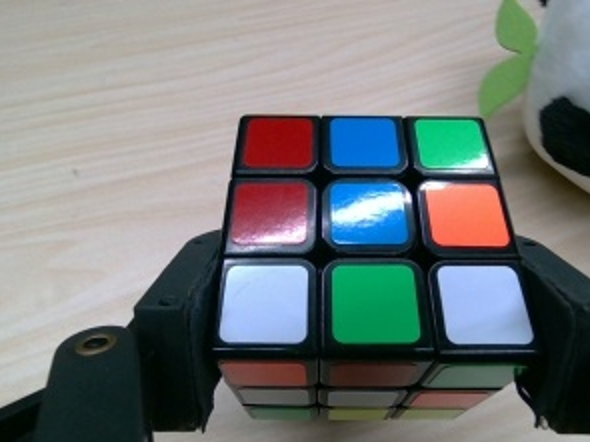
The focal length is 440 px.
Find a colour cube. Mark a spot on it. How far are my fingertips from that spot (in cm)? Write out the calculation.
Where the fingertips would meet: at (359, 269), depth ≈ 11.4 cm
Colour cube: at (373, 325), depth ≈ 7.1 cm
Forward = object depth - fingertip depth = 7.1 - 11.4 = -4.3 cm
Right of the fingertips ≈ -0.1 cm
Down from the fingertips ≈ 0.6 cm
Straight-line distance = √(forward² + right² + down²) = √((-4.3)² + (-0.1)² + 0.6²) = 4.3 cm
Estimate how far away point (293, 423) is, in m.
0.151
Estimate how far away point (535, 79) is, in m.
0.184
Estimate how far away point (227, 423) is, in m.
0.150
